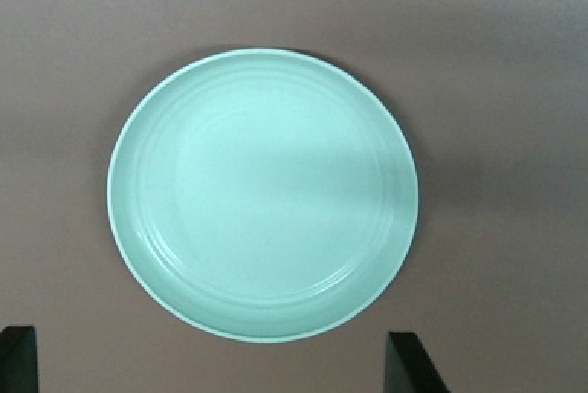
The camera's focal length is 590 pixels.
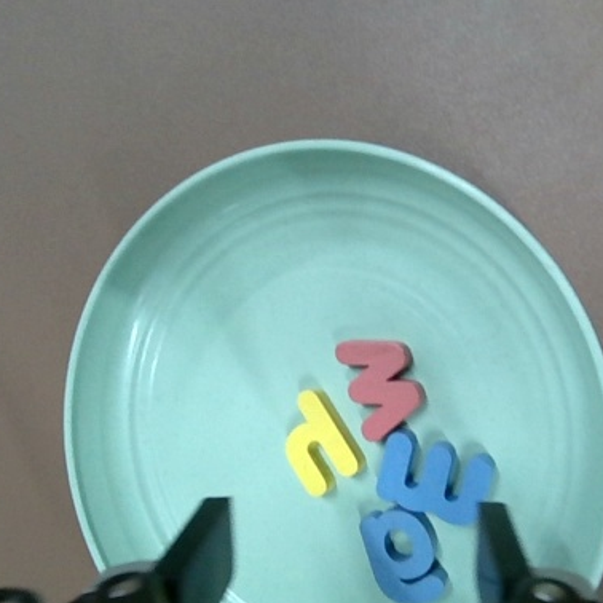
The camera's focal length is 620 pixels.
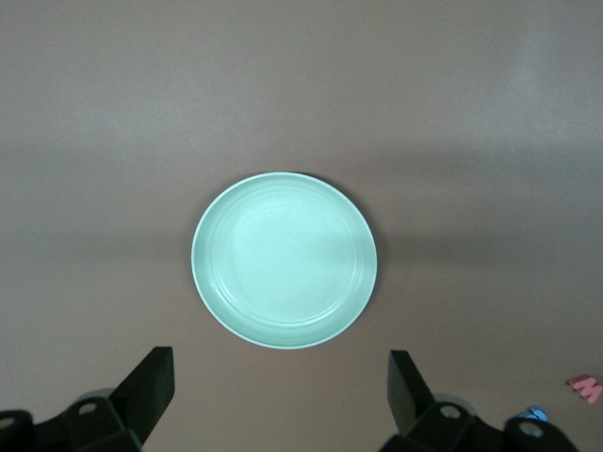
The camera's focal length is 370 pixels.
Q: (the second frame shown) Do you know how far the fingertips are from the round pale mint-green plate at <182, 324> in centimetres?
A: 11.7 cm
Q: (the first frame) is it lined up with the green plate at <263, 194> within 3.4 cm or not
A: Yep
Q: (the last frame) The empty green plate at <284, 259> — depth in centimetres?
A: 41.1 cm
